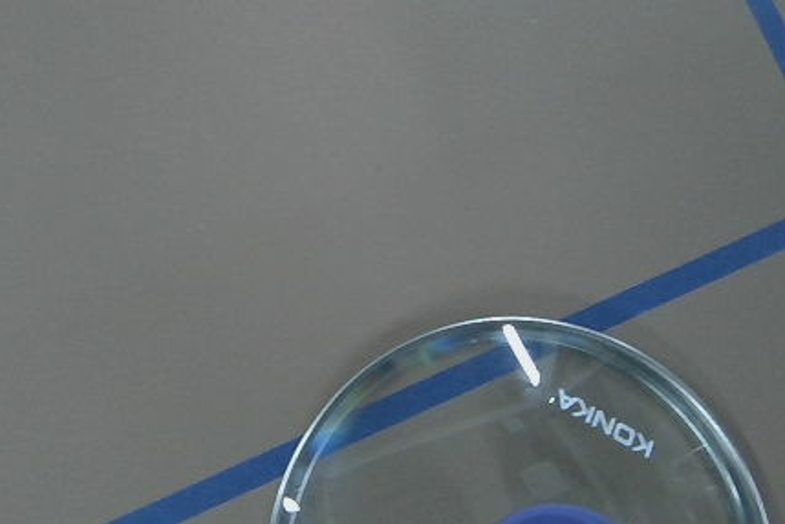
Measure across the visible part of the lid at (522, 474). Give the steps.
True size ≈ 16.4 cm
Edges: (286, 474), (749, 474)
Apparent size = 749 − 286 = 463 px
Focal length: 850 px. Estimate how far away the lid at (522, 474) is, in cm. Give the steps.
Distance = focal length × true size ÷ apparent size = 850 × 16.4 ÷ 463 = 30.1 cm
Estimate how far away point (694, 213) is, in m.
0.32
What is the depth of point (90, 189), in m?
0.32
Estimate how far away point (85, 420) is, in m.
0.30
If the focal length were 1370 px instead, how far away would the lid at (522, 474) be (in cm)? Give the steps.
Distance = focal length × true size ÷ apparent size = 1370 × 16.4 ÷ 463 = 48.5 cm
